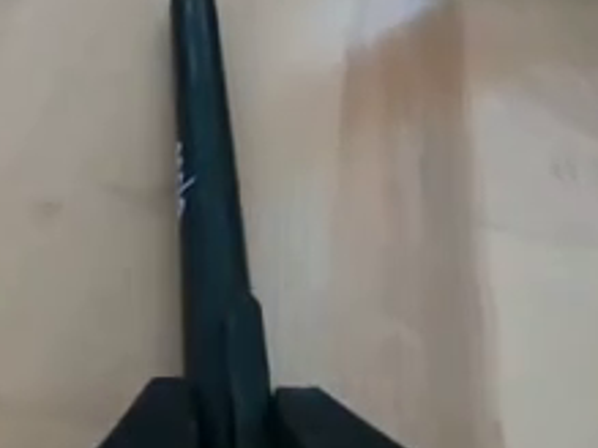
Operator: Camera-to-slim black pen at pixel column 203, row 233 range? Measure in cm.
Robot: 11.9 cm
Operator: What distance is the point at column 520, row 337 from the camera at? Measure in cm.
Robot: 12.3 cm
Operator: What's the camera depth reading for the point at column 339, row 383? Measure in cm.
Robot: 11.1 cm
